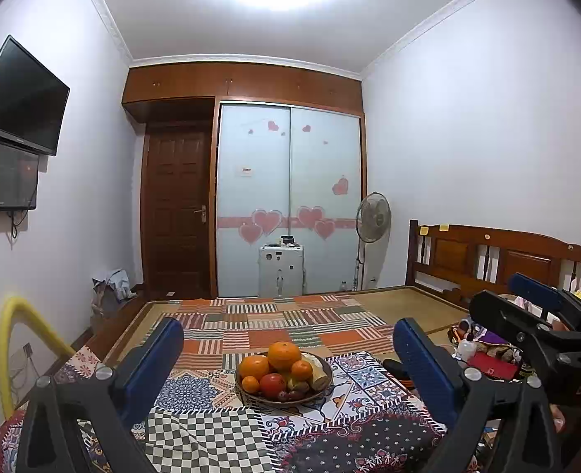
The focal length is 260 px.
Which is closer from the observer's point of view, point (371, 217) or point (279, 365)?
point (279, 365)

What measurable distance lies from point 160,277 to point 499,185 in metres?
3.27

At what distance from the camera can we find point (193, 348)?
0.90m

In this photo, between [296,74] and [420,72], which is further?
[296,74]

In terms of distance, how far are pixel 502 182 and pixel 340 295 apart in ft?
4.17

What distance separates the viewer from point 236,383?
0.41 m

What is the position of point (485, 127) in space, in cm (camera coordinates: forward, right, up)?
(108.3, 116.0, 66.7)

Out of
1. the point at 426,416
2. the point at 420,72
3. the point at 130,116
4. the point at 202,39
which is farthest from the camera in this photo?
the point at 130,116

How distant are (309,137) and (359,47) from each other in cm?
109.9

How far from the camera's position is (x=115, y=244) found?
82.10 inches

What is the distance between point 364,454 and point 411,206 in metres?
1.93

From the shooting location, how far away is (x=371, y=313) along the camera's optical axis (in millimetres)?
1323

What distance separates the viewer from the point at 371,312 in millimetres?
1323

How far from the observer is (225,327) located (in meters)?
1.12

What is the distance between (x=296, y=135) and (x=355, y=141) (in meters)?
0.65

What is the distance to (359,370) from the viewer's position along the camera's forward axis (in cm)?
49.4

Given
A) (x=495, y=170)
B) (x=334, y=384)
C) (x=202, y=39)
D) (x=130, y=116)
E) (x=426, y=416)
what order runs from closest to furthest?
(x=426, y=416) → (x=334, y=384) → (x=495, y=170) → (x=202, y=39) → (x=130, y=116)

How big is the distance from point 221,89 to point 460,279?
8.471 feet

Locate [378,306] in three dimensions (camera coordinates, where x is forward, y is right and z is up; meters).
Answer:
(1.420, 0.526, -0.416)

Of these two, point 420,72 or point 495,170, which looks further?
point 420,72

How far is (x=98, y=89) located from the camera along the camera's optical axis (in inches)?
53.98

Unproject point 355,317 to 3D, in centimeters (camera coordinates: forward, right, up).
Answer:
(126.3, 34.3, -42.3)

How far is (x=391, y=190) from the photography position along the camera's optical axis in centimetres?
214.7
